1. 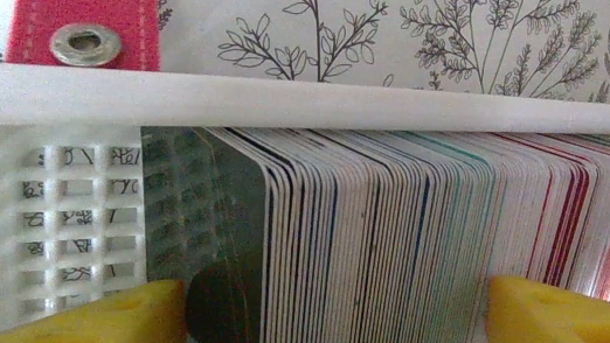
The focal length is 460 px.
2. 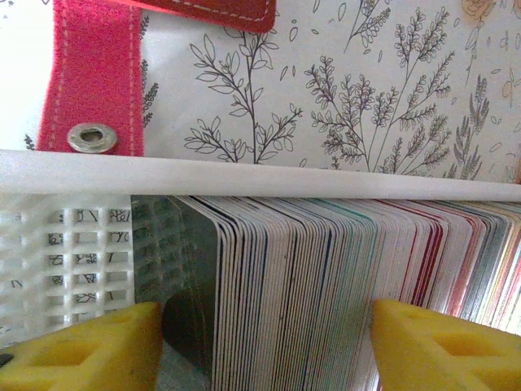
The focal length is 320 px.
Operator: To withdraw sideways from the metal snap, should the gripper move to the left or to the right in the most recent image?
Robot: Right.
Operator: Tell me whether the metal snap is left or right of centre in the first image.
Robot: Left.
